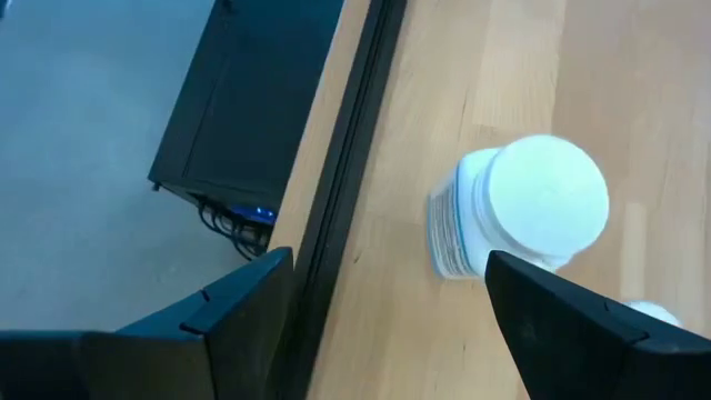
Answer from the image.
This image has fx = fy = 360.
- Which side of the image, left or right, is nearer to the white cap near (549, 199)?
- right
- If horizontal pixel positions are counted from the image's left edge, is the white cap near (549, 199)'s value smaller or larger than the gripper's?
- larger
